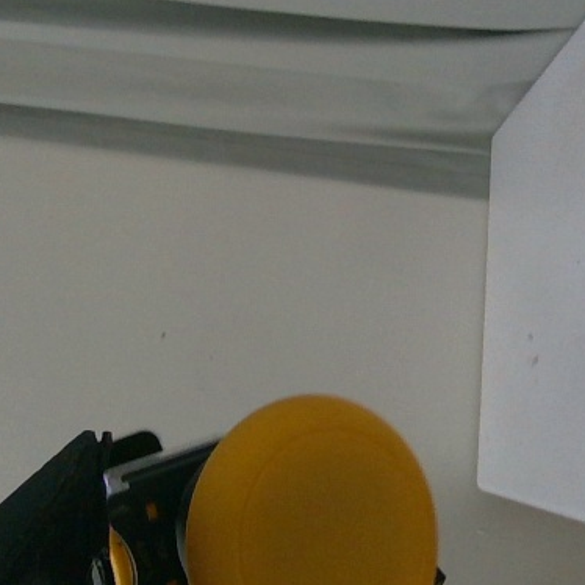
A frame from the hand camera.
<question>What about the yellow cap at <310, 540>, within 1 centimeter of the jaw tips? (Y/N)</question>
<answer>N</answer>
